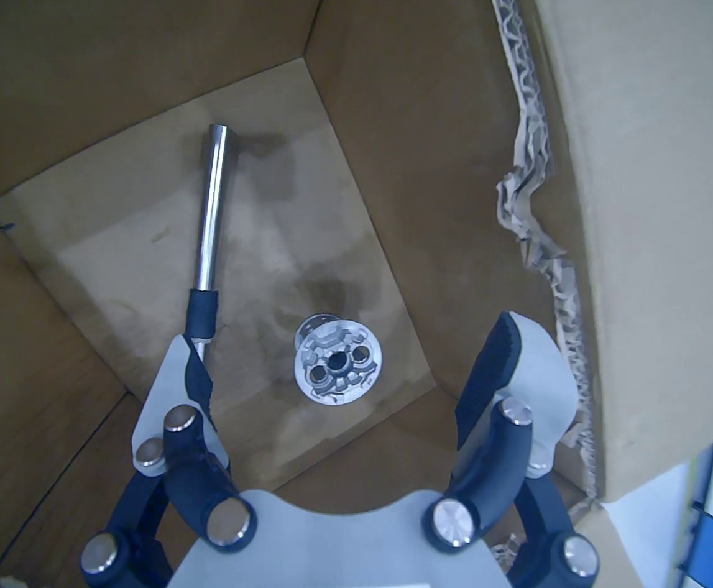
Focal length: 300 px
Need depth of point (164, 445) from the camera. 7.4 cm
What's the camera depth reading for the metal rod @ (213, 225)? 19.2 cm
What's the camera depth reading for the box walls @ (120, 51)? 11.5 cm
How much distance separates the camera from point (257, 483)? 25.5 cm
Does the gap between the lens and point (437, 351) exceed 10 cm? Yes
